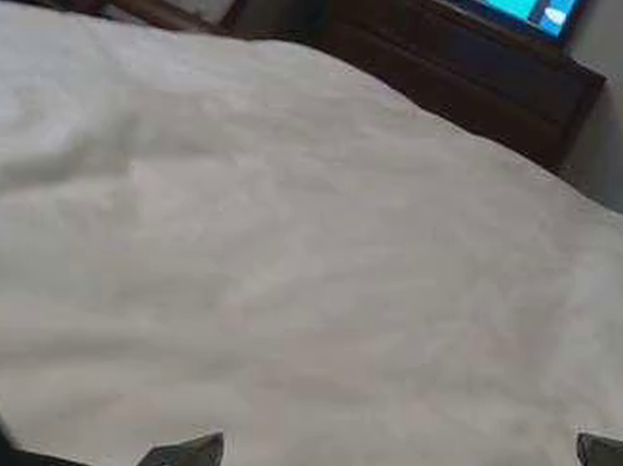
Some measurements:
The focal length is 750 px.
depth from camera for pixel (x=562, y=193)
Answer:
1236 mm.
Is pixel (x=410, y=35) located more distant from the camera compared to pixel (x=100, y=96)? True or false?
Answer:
True.
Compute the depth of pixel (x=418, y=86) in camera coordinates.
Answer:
2994 mm.
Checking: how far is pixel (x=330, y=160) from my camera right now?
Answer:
712 mm.
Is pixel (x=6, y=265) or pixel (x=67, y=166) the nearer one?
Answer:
Pixel (x=6, y=265).
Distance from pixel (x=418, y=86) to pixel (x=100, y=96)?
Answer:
2561 mm.
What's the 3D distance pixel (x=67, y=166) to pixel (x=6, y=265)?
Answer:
138 mm.
